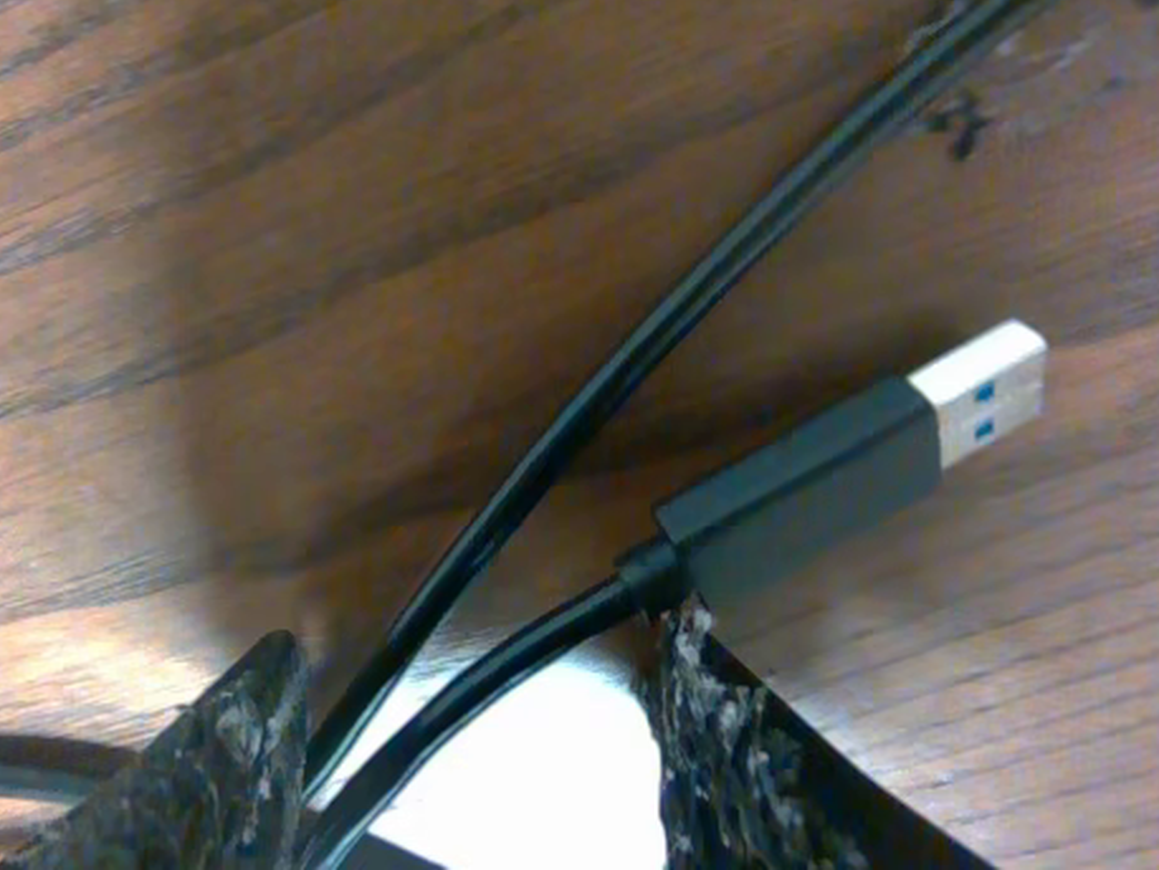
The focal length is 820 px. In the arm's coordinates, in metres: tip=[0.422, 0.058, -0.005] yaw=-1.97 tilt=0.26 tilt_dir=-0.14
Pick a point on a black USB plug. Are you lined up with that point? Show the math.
Black USB plug: pixel (854, 466)
Spot straight below the gripper: (461, 692)
Error right in the image ≈ 0.041 m
Error up in the image ≈ 0.030 m
Image right, in the arm's axes = (cos(yaw), sin(yaw)) = (cos(-1.97), sin(-1.97)) = (-0.389, -0.921)
Image up, in the arm's axes = (-sin(yaw), cos(yaw)) = (0.921, -0.389)
Move = error right × image right + error up × image up = 0.041 × (-0.389, -0.921) + 0.030 × (0.921, -0.389) = (0.012, -0.049) m
Target = tip + move = (0.422, 0.058) + (0.012, -0.049) = (0.434, 0.009) m
Distance to move = √(0.012² + (-0.049)²) = 0.050 m
Lined up (within 0.02 m)? 0.050 ≥ 0.02, so no
